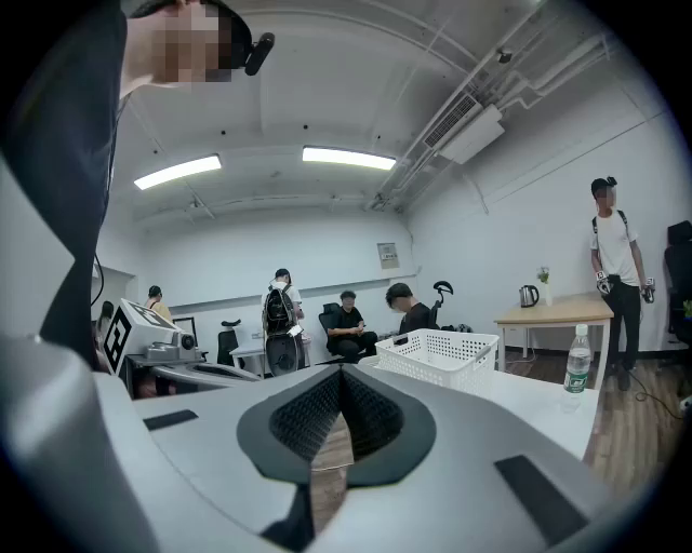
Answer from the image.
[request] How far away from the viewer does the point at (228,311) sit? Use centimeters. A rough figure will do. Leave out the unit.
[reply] 252
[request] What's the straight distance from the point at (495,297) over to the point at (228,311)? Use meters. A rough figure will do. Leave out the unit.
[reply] 4.40
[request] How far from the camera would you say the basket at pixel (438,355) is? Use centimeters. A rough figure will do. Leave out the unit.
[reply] 59
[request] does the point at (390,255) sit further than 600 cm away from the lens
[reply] No.
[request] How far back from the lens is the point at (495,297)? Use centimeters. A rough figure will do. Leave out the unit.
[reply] 198
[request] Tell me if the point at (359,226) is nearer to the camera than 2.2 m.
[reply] No.
